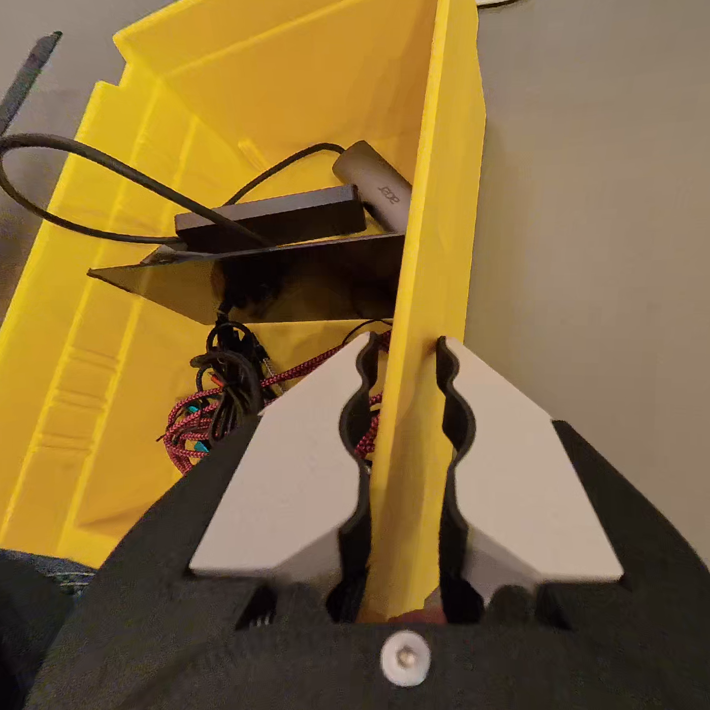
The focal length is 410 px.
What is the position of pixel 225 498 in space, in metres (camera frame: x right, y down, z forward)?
(-0.023, 0.027, 0.076)

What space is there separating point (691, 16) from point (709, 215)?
12.0cm

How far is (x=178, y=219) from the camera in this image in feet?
0.858

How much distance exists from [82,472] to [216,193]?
0.632 ft

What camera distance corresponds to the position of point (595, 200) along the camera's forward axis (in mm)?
198

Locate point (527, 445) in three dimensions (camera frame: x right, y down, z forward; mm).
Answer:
(37, 19, 82)

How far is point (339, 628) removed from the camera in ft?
0.167

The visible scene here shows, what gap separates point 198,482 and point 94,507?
193 millimetres

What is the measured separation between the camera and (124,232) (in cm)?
25.4

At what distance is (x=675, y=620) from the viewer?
50mm

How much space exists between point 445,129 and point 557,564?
147 millimetres

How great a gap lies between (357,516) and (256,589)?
0.019m

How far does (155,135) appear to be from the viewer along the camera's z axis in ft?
0.901

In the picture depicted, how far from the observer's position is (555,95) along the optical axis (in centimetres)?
23.0

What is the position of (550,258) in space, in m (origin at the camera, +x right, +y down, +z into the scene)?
(0.101, -0.049, 0.200)

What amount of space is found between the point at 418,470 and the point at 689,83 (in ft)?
0.770

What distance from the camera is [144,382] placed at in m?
0.257

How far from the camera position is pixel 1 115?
0.705m
